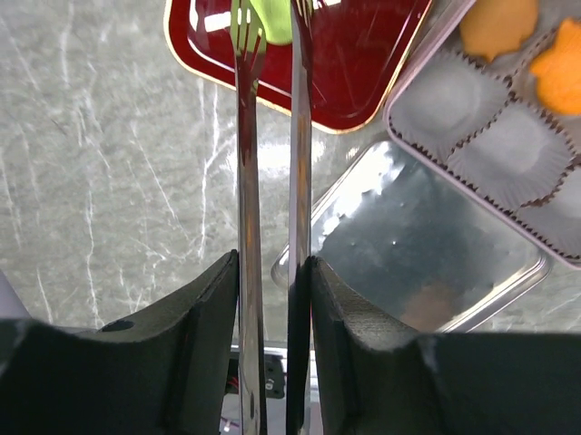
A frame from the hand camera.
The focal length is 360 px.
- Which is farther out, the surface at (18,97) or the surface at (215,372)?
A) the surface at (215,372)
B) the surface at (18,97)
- B
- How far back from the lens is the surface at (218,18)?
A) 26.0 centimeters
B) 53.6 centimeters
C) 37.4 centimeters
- A
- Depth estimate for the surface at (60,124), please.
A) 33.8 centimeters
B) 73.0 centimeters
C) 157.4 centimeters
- A
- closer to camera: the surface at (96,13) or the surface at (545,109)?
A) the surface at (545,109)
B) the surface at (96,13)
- A
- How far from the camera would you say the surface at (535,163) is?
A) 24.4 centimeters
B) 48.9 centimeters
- A
